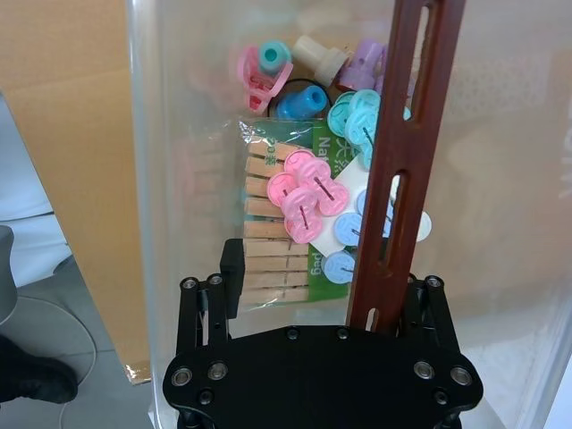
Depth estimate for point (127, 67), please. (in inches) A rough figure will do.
Depth: 11 inches.
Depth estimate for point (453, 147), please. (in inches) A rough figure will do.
Depth: 13 inches.
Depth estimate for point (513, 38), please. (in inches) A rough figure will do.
Depth: 11 inches.
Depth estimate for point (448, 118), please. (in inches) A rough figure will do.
Depth: 12 inches.
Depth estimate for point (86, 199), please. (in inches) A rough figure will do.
Depth: 12 inches.
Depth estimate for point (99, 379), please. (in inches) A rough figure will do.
Depth: 40 inches.
